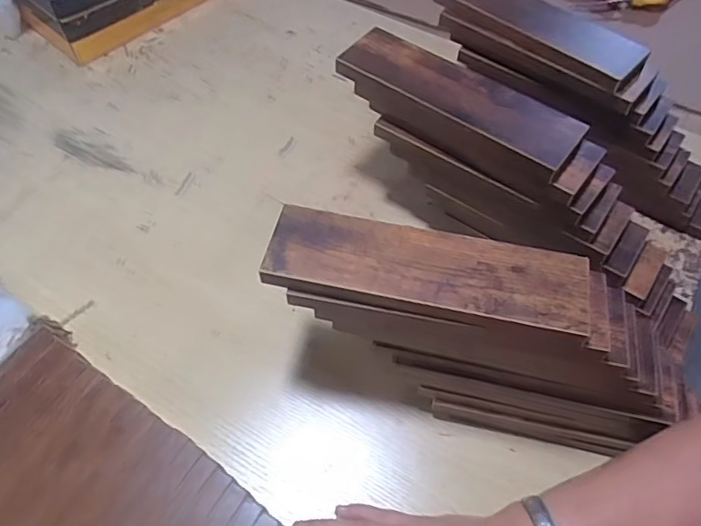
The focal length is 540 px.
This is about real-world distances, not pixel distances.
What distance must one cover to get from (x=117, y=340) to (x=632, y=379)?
17.37 inches

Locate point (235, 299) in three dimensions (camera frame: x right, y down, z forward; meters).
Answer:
(-0.113, 0.036, 0.529)

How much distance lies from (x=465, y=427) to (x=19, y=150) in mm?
601

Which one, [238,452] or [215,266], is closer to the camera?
[238,452]

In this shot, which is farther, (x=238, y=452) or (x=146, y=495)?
(x=238, y=452)

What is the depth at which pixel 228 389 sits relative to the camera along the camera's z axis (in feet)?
1.61

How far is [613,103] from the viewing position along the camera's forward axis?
0.51 meters

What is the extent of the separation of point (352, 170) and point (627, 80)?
11.54 inches

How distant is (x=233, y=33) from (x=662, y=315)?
2.156ft

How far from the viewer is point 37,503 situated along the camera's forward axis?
378 mm

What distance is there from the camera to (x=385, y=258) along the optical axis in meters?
0.36

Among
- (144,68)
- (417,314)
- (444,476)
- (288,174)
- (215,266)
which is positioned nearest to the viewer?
(417,314)

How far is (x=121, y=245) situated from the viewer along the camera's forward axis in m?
0.57

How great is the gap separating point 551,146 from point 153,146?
47.0 cm

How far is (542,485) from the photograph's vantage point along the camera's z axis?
0.44m

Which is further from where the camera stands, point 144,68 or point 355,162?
point 144,68

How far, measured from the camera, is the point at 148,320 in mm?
528

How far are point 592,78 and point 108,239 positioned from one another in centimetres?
51.3

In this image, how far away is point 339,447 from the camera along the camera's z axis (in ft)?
1.52

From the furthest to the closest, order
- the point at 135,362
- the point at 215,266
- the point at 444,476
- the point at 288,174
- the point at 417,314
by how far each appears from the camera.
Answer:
1. the point at 288,174
2. the point at 215,266
3. the point at 135,362
4. the point at 444,476
5. the point at 417,314

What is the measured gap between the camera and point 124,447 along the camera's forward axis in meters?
0.40

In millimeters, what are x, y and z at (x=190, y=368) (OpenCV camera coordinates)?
(-148, 98, 499)

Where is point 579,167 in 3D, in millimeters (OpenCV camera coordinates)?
(183, -76, 432)
